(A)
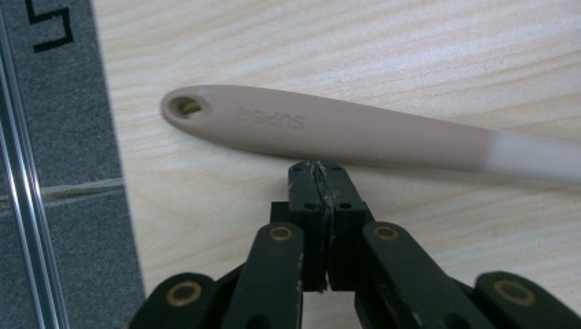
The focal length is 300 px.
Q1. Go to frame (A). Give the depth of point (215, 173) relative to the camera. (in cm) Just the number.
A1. 12.7

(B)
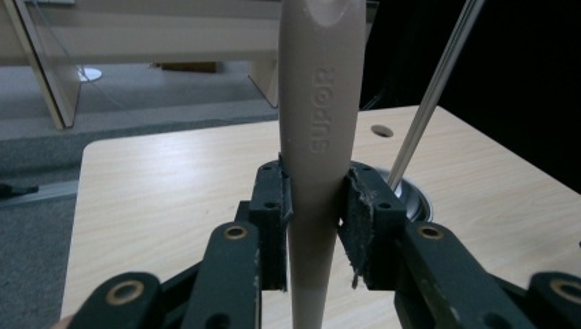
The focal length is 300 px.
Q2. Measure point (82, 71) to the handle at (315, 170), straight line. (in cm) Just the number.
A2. 230.1

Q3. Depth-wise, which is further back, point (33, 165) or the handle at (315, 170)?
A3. point (33, 165)

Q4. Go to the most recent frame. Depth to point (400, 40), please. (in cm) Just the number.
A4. 133.2

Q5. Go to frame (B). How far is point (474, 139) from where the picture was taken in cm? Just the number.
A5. 68.9

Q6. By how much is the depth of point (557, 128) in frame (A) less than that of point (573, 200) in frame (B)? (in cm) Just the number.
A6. 44.1

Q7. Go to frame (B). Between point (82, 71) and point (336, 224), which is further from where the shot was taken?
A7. point (82, 71)

